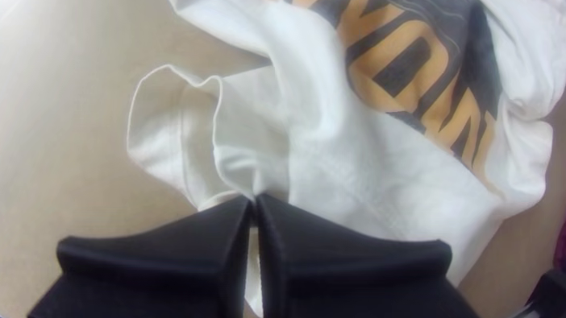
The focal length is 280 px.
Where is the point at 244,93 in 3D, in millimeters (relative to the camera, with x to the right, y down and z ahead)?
(-20, -35, 144)

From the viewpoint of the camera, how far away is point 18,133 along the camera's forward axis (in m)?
0.131

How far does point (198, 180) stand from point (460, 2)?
10.21 inches

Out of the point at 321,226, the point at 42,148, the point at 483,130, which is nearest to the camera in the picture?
the point at 321,226

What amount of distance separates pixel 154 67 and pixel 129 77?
18mm

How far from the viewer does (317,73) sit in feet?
0.415

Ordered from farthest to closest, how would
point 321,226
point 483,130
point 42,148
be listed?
1. point 483,130
2. point 42,148
3. point 321,226

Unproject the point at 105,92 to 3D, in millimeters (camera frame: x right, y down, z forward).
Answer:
(-113, -40, 146)

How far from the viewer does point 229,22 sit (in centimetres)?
13.9

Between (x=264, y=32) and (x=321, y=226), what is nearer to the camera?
(x=321, y=226)

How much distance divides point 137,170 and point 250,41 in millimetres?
96

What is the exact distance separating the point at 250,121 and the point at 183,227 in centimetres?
8.1

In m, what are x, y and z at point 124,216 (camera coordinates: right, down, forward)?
(-0.089, 0.036, 0.138)

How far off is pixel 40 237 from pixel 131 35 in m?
0.154

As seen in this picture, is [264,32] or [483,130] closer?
[264,32]

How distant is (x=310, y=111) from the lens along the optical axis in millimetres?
127

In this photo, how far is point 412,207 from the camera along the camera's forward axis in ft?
0.414

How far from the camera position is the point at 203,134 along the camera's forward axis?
5.53 inches

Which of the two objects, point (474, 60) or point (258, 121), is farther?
point (474, 60)

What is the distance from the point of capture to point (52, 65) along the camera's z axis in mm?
141

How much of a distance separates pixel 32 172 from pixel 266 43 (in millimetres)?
175

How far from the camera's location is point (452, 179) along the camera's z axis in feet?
0.409

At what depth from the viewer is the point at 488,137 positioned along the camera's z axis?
6.88 inches
